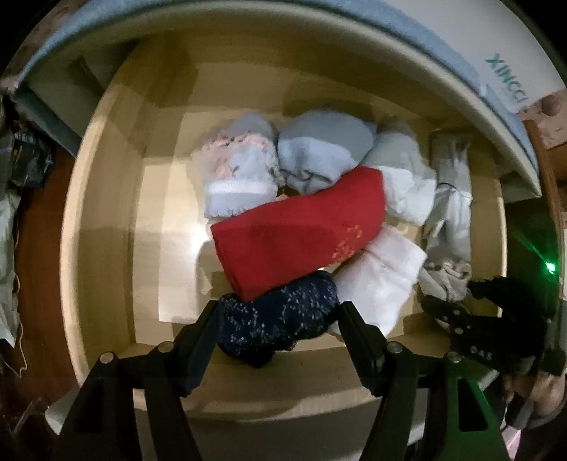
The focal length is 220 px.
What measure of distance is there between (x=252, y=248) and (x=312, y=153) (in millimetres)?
75

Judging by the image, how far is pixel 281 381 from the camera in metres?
0.126

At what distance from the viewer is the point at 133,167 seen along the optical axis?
0.480 ft

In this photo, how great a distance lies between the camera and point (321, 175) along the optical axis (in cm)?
13.9

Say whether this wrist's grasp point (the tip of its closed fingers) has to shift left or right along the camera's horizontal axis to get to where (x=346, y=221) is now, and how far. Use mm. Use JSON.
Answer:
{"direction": "right", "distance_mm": 40}

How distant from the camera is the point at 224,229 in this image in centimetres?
12.2

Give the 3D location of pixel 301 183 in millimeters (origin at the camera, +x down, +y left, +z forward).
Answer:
(-42, -14, 146)

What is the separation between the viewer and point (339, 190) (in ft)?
0.433

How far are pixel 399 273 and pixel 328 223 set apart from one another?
0.063 m

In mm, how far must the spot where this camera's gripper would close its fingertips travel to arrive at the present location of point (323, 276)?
32

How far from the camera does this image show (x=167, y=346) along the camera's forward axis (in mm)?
68

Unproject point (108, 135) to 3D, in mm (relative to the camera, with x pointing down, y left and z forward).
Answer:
(-75, 118, 100)

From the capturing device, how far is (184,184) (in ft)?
0.526

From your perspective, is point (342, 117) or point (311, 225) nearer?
point (311, 225)

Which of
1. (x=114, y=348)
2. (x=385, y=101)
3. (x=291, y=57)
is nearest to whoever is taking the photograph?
(x=114, y=348)

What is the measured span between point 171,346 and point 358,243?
0.118 metres

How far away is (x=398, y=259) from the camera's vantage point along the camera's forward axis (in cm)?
13.3

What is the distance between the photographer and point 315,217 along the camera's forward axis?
124mm

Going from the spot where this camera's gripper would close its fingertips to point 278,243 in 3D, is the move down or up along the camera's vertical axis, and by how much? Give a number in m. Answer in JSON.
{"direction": "up", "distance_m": 0.035}

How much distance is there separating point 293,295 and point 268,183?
0.074 metres

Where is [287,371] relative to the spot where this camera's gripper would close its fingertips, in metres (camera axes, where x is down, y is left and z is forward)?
(0.058, -0.006, 0.010)

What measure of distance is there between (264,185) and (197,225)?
0.210ft

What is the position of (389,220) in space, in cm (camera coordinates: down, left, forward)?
(-2.3, -10.8, 19.4)

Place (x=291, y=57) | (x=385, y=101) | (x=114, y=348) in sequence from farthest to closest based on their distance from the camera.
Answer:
(x=385, y=101) → (x=291, y=57) → (x=114, y=348)

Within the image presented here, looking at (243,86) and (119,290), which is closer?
(119,290)

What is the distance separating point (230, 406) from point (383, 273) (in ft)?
0.415

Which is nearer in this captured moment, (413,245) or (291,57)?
(413,245)
